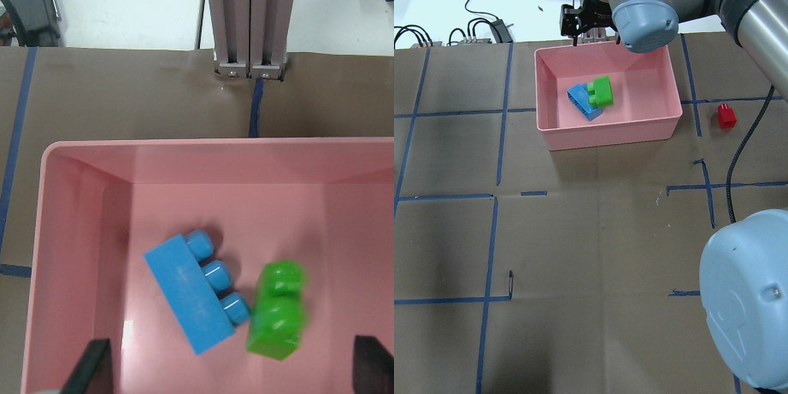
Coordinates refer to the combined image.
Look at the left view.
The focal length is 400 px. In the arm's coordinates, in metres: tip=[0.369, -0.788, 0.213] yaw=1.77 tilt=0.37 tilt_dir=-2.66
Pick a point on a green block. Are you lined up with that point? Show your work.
Green block: at (275, 310)
Spot straight below the gripper: (240, 321)
Error right in the image ~ 0.028 m
Error up in the image ~ 0.010 m
Image right, in the arm's axes = (cos(yaw), sin(yaw)) = (cos(1.77), sin(1.77)) = (-0.198, 0.980)
Image up, in the arm's axes = (-sin(yaw), cos(yaw)) = (-0.980, -0.198)
Move = error right * image right + error up * image up = 0.028 * (-0.198, 0.980) + 0.010 * (-0.980, -0.198) = (-0.015, 0.025) m
New position = tip + move = (0.369, -0.788) + (-0.015, 0.025) = (0.354, -0.763) m
Distance to move = sqrt((-0.015)**2 + 0.025**2) = 0.029 m
Lined up (within 0.02 m)? 0.029 >= 0.02, so no
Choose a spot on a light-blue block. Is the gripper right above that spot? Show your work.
Light-blue block: at (194, 294)
Spot straight below the gripper: (240, 321)
Error right in the image ~ -0.037 m
Error up in the image ~ 0.023 m
Image right, in the arm's axes = (cos(yaw), sin(yaw)) = (cos(1.77), sin(1.77)) = (-0.198, 0.980)
Image up, in the arm's axes = (-sin(yaw), cos(yaw)) = (-0.980, -0.198)
Move = error right * image right + error up * image up = -0.037 * (-0.198, 0.980) + 0.023 * (-0.980, -0.198) = (-0.015, -0.041) m
New position = tip + move = (0.369, -0.788) + (-0.015, -0.041) = (0.354, -0.829) m
Distance to move = sqrt((-0.015)**2 + (-0.041)**2) = 0.044 m
Lined up (within 0.02 m)? 0.044 >= 0.02, so no
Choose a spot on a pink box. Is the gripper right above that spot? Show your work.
Pink box: at (70, 272)
Spot straight below the gripper: (240, 321)
Error right in the image ~ -0.138 m
Error up in the image ~ 0.043 m
Image right, in the arm's axes = (cos(yaw), sin(yaw)) = (cos(1.77), sin(1.77)) = (-0.198, 0.980)
Image up, in the arm's axes = (-sin(yaw), cos(yaw)) = (-0.980, -0.198)
Move = error right * image right + error up * image up = -0.138 * (-0.198, 0.980) + 0.043 * (-0.980, -0.198) = (-0.015, -0.144) m
New position = tip + move = (0.369, -0.788) + (-0.015, -0.144) = (0.354, -0.932) m
Distance to move = sqrt((-0.015)**2 + (-0.144)**2) = 0.145 m
Lined up (within 0.02 m)? 0.145 >= 0.02, so no
